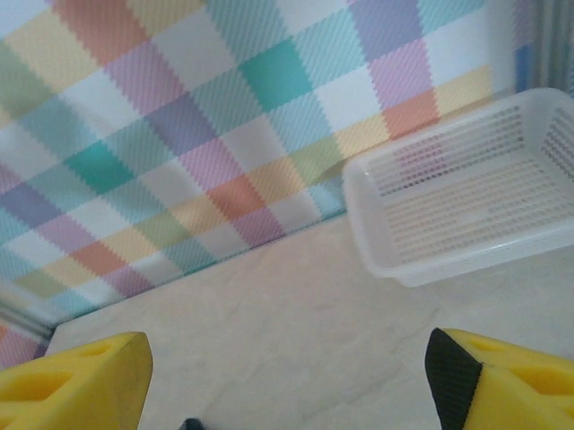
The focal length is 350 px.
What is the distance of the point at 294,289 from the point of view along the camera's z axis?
63.2 cm

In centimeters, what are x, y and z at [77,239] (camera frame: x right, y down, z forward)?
(-42.4, 4.8, 72.3)

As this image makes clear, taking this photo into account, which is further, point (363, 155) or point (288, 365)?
point (363, 155)

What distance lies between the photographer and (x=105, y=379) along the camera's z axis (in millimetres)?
73

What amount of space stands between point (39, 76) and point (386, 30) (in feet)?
1.65

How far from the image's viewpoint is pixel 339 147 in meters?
0.63

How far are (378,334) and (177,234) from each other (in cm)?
44.4

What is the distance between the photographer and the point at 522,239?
0.41m

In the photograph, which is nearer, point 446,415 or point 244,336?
point 446,415

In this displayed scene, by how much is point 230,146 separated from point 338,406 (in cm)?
43.4

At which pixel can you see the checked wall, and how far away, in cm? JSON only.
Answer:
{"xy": [224, 116], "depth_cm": 57.1}

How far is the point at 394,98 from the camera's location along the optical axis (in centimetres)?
57.4

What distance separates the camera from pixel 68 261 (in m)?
0.76

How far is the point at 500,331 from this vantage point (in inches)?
17.55

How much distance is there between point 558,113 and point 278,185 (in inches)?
17.98

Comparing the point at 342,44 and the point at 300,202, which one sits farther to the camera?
the point at 300,202

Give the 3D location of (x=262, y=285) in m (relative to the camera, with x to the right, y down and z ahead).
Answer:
(-0.039, 0.132, 0.674)

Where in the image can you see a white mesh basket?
[466,255]

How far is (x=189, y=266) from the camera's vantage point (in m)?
0.81
